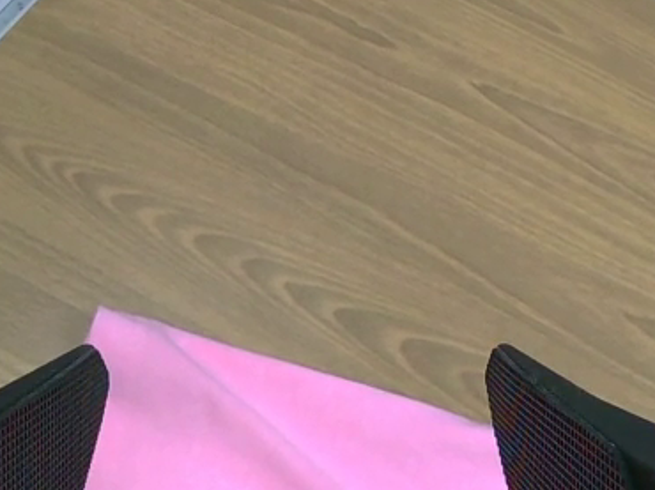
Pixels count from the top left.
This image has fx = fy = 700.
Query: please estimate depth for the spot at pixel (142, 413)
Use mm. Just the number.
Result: 299
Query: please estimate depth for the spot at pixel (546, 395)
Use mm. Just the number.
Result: 113
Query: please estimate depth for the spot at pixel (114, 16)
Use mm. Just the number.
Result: 380
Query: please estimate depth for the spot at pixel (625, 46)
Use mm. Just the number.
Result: 450
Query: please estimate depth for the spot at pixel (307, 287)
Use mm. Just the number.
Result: 340
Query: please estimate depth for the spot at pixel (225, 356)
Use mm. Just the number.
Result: 317
